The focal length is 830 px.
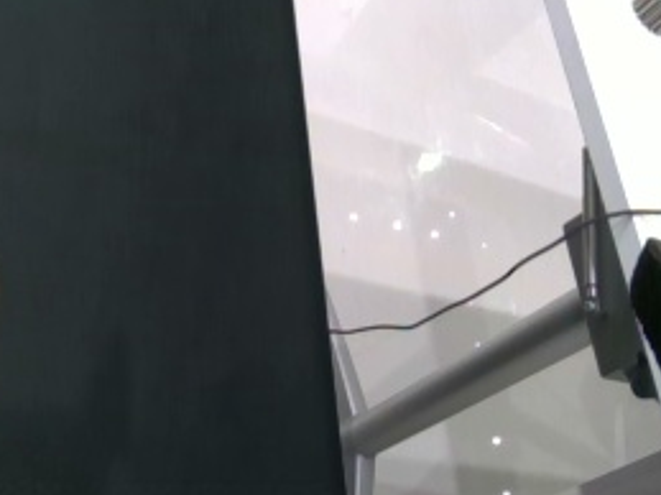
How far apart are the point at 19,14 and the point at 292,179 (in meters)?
0.188

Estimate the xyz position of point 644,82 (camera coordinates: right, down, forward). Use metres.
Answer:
(0.301, -0.158, 0.854)

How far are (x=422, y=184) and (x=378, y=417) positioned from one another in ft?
3.052

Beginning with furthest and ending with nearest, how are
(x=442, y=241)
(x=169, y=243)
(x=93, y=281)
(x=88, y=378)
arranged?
(x=442, y=241) > (x=169, y=243) > (x=93, y=281) > (x=88, y=378)

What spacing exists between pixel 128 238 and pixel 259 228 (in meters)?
0.084

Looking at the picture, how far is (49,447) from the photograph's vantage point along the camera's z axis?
14.15 inches

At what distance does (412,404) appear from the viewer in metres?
1.007

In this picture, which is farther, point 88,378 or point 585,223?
point 585,223

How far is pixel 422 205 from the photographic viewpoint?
6.121 ft

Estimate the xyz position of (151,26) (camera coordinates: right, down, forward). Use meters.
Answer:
(-0.113, -0.138, 0.521)

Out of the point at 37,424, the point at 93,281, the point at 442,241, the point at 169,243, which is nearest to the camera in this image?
the point at 37,424

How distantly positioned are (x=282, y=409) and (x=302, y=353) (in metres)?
0.039

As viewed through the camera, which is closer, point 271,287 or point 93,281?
point 93,281

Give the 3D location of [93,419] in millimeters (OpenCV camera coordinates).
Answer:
(-112, 81, 377)

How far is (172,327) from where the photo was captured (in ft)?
1.395

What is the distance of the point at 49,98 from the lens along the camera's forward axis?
453mm

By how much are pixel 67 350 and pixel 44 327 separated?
1.6 cm

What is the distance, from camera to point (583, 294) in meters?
0.789

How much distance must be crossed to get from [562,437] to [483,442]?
0.219 metres

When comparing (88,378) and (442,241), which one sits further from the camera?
(442,241)

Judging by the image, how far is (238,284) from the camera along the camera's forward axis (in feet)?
1.514

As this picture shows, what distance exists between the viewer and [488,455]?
158.0 centimetres

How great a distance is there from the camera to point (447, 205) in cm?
191.2
